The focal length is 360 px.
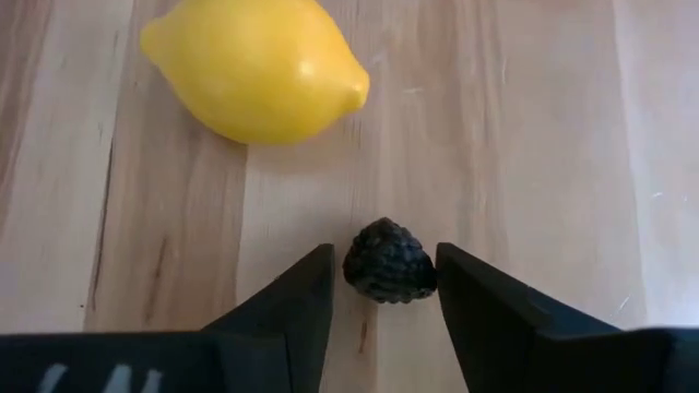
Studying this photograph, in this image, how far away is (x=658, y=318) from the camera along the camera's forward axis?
4.56 inches

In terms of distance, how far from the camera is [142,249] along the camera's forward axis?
10.9cm

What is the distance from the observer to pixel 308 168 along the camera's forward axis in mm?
117

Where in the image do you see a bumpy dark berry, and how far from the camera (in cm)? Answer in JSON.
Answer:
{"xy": [389, 262], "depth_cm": 9.7}

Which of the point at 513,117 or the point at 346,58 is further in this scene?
the point at 513,117

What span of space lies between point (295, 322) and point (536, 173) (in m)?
0.099

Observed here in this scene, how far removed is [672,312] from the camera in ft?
0.382

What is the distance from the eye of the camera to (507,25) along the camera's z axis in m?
0.133

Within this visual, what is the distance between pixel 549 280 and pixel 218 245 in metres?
0.108

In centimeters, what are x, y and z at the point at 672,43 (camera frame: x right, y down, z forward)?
(12.2, -6.0, 13.6)

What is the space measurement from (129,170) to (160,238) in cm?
2.5

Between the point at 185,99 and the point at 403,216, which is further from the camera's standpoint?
the point at 403,216

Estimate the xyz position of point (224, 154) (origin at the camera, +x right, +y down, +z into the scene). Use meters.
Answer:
(-0.043, -0.015, 0.116)

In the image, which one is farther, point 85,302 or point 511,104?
point 511,104

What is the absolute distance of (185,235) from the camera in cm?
11.1

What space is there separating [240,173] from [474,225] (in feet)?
0.259

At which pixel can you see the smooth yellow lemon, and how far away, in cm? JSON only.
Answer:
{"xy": [253, 67], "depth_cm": 8.5}

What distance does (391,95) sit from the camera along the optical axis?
0.124m

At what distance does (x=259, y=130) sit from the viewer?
0.095 metres
